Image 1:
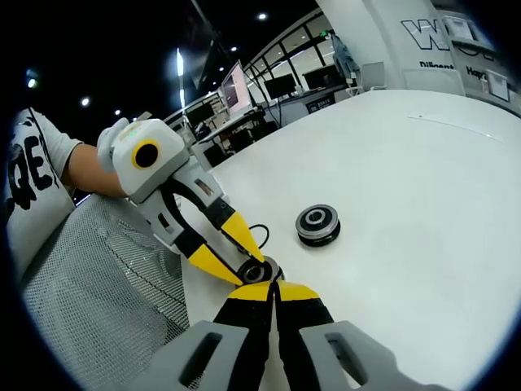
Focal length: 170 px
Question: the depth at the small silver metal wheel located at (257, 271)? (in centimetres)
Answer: 13.8

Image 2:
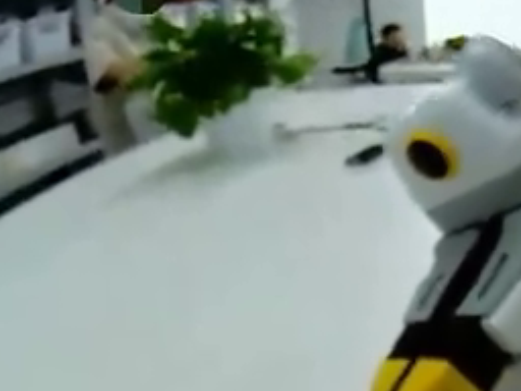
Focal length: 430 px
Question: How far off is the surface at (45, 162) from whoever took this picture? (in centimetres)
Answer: 240.0

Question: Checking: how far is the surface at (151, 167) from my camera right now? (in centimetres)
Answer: 97.8

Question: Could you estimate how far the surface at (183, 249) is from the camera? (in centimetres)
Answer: 48.1

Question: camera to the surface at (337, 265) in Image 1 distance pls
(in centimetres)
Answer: 12.8

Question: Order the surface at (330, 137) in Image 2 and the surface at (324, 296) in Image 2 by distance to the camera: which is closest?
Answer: surface at (324, 296) in Image 2

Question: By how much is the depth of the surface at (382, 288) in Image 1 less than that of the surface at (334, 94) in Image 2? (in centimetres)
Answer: 155.2

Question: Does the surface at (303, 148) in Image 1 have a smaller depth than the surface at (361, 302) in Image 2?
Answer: No

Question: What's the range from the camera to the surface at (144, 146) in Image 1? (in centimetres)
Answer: 11.4

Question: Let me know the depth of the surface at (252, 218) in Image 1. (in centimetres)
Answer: 23.9

